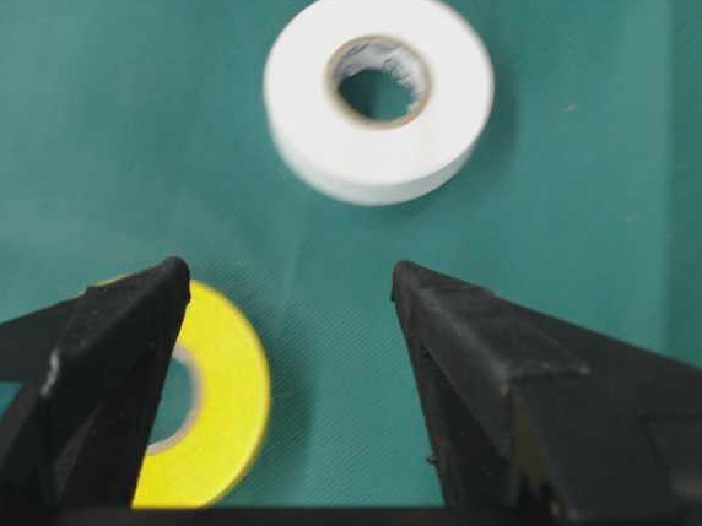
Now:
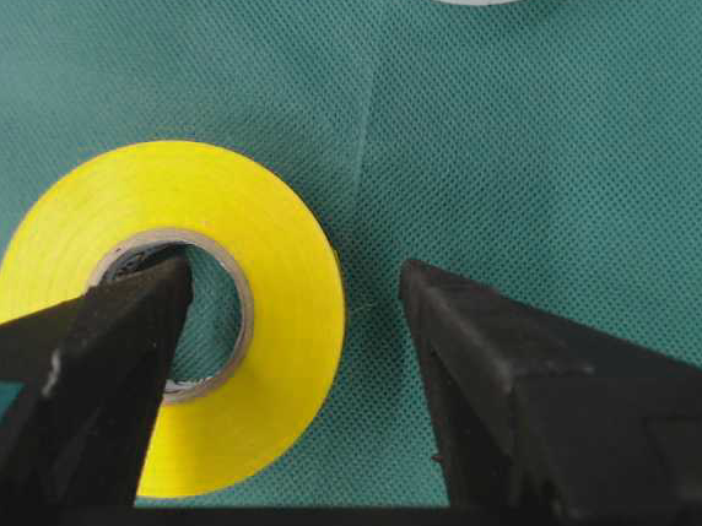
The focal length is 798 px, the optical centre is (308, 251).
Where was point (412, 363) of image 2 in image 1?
[314, 446]
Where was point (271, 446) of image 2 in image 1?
[208, 489]
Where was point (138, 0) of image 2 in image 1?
[141, 186]
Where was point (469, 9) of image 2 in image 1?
[362, 208]
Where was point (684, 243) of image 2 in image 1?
hidden
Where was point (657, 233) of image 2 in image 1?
hidden
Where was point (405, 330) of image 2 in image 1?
[310, 421]
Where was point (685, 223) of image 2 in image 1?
hidden
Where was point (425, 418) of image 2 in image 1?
[321, 487]
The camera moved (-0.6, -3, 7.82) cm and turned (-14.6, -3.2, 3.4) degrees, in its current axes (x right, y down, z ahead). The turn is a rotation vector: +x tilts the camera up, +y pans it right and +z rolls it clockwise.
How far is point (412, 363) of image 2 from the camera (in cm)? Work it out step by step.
In image 1: (314, 446)
Lens distortion: small
Without the rotation = (314, 446) rotated by (14.6, 3.2, -3.4) degrees = (363, 237)
Parallax in y = 237 - 363 = -126 px
Pixels from centre = 237 - 251 = -14 px
Depth = (focal length * move down - pixels from centre * move ahead) / parallax = (798 * (-3) - (-14) * 7.82) / (-126) = (-2394 - (-109.48)) / (-126) = -2284.52 / (-126) = 18.1 cm
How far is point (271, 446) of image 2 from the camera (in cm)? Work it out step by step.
In image 1: (208, 489)
Lens distortion: small
Without the rotation = (208, 489) rotated by (14.6, 3.2, -3.4) degrees = (264, 282)
Parallax in y = 282 - 446 = -164 px
Pixels from centre = 282 - 251 = 31 px
Depth = (focal length * move down - pixels from centre * move ahead) / parallax = (798 * (-3) - 31 * 7.82) / (-164) = (-2394 - 242.42) / (-164) = -2636.42 / (-164) = 16.1 cm
